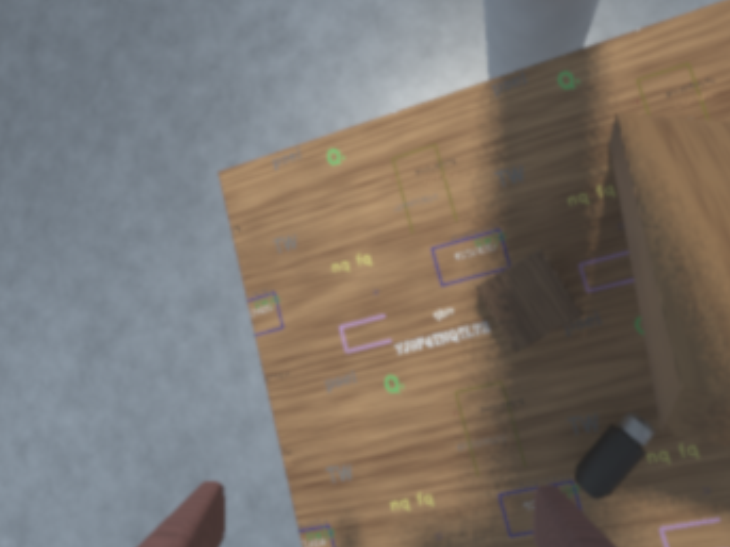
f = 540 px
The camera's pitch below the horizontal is 76°.
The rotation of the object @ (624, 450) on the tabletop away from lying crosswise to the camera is 52°.
